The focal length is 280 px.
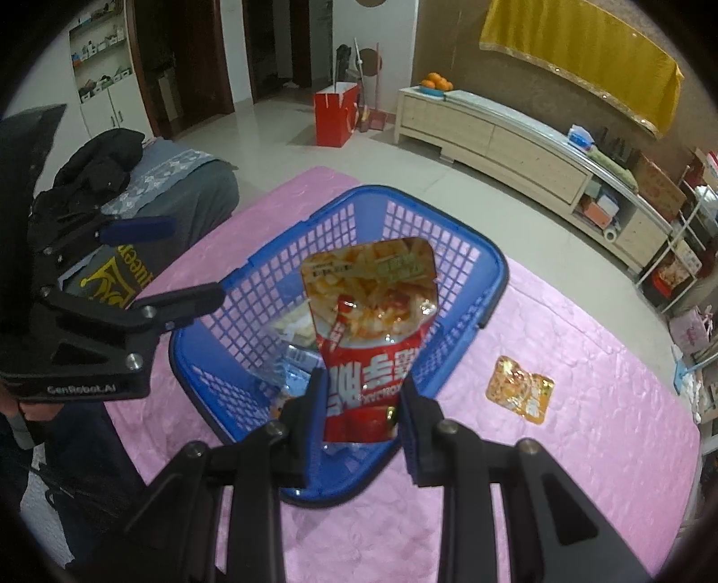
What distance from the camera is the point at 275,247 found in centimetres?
22.8

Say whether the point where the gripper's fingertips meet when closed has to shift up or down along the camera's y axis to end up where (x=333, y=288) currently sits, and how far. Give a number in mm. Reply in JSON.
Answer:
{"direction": "up", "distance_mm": 44}

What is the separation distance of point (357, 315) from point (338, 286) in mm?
17

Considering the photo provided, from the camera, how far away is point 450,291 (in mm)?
295

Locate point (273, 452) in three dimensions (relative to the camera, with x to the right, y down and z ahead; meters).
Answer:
(-0.025, 0.043, 0.069)

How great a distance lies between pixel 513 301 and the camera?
354 millimetres

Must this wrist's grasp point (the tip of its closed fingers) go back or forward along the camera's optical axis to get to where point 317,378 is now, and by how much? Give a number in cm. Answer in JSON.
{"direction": "back", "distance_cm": 2.4}

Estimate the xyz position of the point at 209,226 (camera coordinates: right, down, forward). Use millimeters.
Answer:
(-409, -212, 644)

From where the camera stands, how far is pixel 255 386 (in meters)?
0.28

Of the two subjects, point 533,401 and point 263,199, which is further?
point 263,199

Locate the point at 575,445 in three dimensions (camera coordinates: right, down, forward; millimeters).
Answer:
(275, 182, 236)

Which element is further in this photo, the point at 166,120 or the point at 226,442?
the point at 166,120

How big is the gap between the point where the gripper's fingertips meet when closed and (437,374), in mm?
63

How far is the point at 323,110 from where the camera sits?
1244mm

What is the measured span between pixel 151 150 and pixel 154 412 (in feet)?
3.31

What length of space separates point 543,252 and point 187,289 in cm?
131.8

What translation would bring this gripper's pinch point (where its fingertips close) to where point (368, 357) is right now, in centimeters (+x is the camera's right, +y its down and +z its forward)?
(0.2, -1.5, -2.1)

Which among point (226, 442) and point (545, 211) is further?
point (545, 211)

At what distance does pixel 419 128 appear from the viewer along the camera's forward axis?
132.8 cm

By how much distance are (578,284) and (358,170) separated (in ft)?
4.00

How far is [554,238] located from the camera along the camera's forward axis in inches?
42.94

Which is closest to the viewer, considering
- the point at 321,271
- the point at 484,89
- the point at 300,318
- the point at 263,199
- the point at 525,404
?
the point at 321,271

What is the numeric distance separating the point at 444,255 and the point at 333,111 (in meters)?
1.43

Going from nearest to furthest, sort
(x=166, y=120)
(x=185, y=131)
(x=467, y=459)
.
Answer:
(x=467, y=459) < (x=185, y=131) < (x=166, y=120)

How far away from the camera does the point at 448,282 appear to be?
289 mm

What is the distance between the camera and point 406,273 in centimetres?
11.7

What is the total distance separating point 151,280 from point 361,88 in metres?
1.80
